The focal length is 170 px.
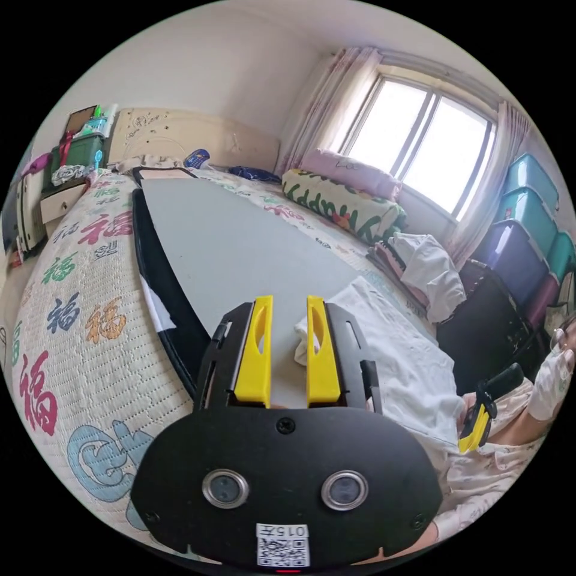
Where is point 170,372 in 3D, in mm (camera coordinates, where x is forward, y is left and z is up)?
(169, 152, -99)

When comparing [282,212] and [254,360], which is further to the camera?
[282,212]

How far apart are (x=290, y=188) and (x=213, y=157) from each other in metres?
1.28

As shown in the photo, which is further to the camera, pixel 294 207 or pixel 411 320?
pixel 294 207

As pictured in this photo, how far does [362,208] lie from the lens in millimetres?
1060

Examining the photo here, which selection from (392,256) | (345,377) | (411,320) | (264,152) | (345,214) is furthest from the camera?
(264,152)

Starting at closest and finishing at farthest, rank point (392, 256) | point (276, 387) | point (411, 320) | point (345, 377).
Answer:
1. point (345, 377)
2. point (276, 387)
3. point (411, 320)
4. point (392, 256)

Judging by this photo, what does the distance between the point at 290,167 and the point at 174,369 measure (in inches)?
101.96

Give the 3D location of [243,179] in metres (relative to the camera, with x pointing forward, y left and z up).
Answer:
(1.565, 0.519, 1.273)

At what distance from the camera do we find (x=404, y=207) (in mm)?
1328

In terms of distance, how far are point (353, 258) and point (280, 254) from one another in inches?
16.24

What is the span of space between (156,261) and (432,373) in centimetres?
67.8

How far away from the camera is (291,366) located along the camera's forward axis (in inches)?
8.90

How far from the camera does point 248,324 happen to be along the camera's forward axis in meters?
0.09

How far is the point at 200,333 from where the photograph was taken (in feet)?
0.71

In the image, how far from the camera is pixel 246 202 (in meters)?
0.79

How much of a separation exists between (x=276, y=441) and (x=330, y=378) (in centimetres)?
3.6

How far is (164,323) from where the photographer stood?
0.665ft

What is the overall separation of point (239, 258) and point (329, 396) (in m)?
0.37

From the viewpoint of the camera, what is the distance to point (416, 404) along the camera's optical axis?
8.99 inches

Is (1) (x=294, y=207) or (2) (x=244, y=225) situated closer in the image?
(2) (x=244, y=225)

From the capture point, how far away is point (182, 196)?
0.60 metres

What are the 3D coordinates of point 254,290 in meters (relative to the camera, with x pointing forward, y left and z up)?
(0.321, 0.069, 0.009)
